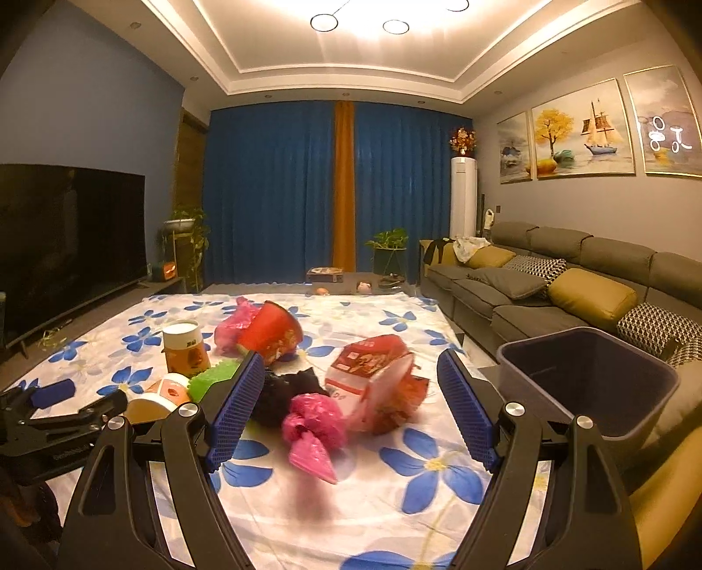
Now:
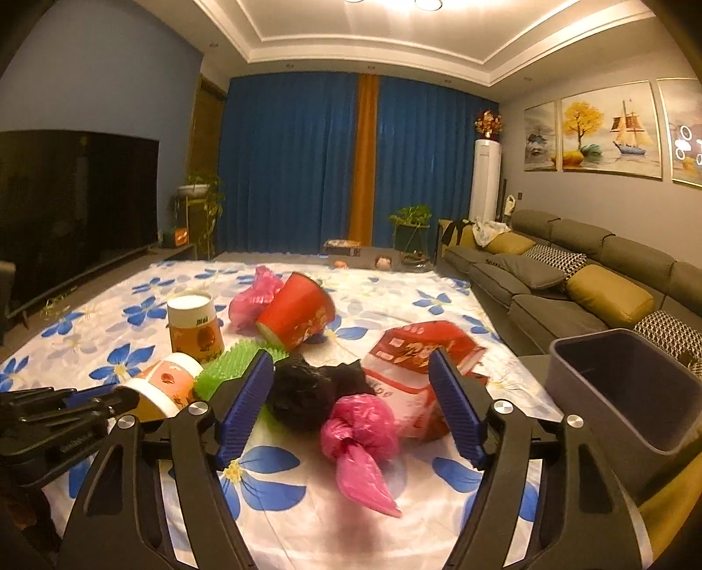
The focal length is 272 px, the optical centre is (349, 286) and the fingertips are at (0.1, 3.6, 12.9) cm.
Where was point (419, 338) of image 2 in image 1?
[370, 350]
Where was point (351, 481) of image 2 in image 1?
[300, 457]
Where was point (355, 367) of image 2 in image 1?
[308, 373]
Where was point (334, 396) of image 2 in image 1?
[292, 396]
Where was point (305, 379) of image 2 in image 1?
[267, 382]
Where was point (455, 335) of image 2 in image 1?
[394, 345]
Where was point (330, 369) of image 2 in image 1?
[289, 376]
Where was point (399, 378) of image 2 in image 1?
[352, 383]
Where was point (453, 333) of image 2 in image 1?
[393, 343]
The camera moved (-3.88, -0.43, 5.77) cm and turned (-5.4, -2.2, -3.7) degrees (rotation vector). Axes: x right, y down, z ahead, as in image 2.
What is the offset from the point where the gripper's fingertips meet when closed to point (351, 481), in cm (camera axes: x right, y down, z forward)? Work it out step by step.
Match in image 1: (300, 457)
Lens distortion: too large to triangulate
Depth by eye ≈ 12.9 cm
Right of the camera ≈ 0.1 cm
Down from the camera ≈ 11.4 cm
From the fingertips = (right, down, depth) − fingertips = (0.1, 11.4, 12.9) − (0.1, 3.6, 12.9) = (0.0, 7.8, 0.0) cm
Between the fingers? no
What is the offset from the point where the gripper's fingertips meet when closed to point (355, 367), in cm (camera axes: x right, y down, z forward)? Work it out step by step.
Match in image 1: (308, 373)
Lens distortion: small
With the camera's turn undone = (308, 373) rotated by (5.4, 2.2, 3.7) degrees = (315, 343)
Shift in x = 315 − 355 = -40 px
Pixels from centre = 315 − 349 = -34 px
Depth = (focal length × move right − pixels from centre × move ahead) / shift = (272 × (-3.88) − (-34) × 5.77) / (-40) = (-1055.36 − (-196.18)) / (-40) = -859.18 / (-40) = 21.5 cm
Right of the camera ≈ 0.5 cm
Down from the camera ≈ 6.7 cm
From the fingertips = (right, down, depth) − fingertips = (0.5, 6.7, 21.5) − (0.1, 3.6, 12.9) = (0.4, 3.1, 8.6) cm
Between the fingers? no
